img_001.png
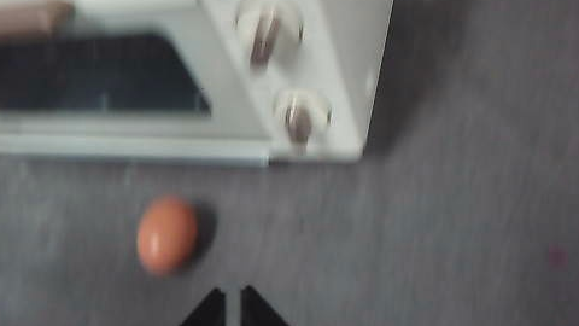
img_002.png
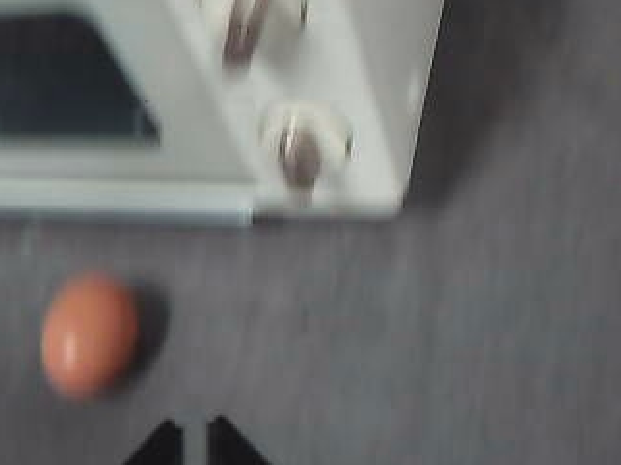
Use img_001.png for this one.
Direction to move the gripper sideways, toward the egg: left.
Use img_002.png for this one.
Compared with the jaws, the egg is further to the left in the image.
